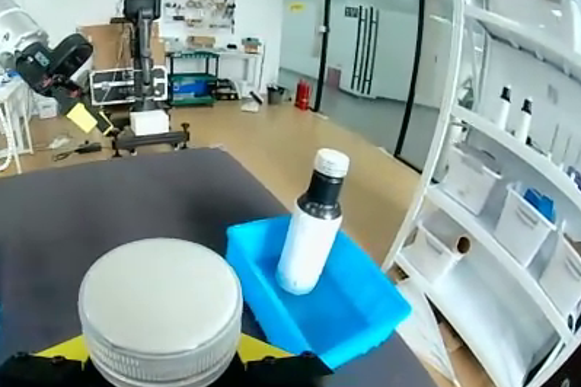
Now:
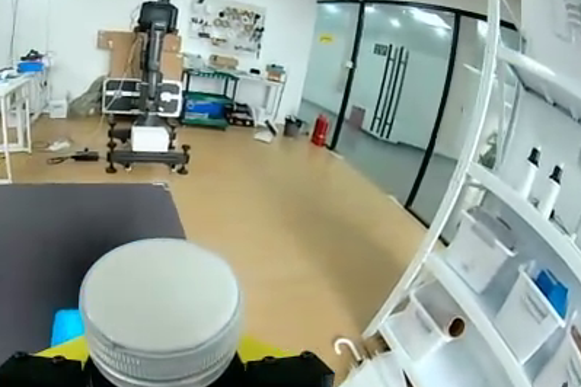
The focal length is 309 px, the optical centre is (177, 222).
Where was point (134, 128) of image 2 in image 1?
[133, 115]
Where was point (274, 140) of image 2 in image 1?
[261, 109]
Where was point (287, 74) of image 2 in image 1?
[264, 45]
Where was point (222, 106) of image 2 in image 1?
[205, 84]
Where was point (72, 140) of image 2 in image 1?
[70, 136]
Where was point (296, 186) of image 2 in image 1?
[291, 149]
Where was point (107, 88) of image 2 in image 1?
[94, 81]
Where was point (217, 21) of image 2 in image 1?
[190, 2]
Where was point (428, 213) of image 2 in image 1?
[418, 158]
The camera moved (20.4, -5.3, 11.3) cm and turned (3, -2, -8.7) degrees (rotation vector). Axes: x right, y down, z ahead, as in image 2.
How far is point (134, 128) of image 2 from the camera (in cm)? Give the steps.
Match in image 1: (133, 115)
Lens distortion: too large to triangulate
Estimated depth ~ 242.1 cm
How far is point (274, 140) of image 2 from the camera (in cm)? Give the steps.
Match in image 1: (261, 109)
Lens distortion: too large to triangulate
Estimated depth ~ 374.8 cm
